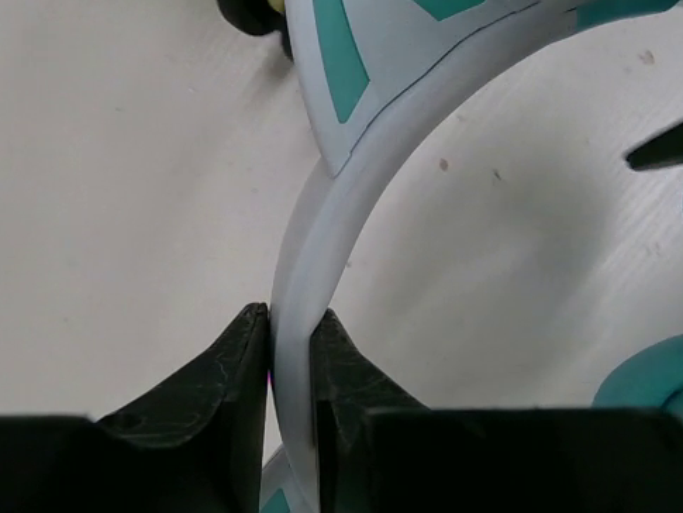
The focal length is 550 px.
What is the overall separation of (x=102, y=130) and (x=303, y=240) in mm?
217

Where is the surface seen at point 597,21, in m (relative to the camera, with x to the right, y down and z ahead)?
(0.053, -0.049, 0.117)

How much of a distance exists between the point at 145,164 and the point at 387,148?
214mm

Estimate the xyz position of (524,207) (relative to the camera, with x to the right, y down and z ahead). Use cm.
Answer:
(9.3, -2.5, 28.6)

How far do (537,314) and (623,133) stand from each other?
0.328 feet

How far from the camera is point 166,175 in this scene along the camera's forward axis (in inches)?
11.57

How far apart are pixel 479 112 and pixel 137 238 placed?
19.4 centimetres

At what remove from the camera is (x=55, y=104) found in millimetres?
292

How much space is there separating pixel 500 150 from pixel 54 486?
0.276 meters

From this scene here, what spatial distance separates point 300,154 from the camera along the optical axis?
11.37 inches

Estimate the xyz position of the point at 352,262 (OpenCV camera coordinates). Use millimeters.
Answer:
(6, 3, 294)

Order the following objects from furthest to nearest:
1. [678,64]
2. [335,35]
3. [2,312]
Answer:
[2,312], [678,64], [335,35]

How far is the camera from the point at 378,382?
0.299ft

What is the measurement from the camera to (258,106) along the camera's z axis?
287 millimetres

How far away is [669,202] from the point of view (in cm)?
28.2

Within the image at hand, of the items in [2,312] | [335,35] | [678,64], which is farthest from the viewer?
[2,312]

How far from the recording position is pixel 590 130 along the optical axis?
0.280 m

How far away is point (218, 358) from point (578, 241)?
23.5 centimetres

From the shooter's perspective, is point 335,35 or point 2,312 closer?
point 335,35

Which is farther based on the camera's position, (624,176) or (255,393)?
(624,176)

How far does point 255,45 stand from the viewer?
0.283m

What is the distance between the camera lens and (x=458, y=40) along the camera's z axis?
112 mm

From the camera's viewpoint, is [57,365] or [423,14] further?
[57,365]
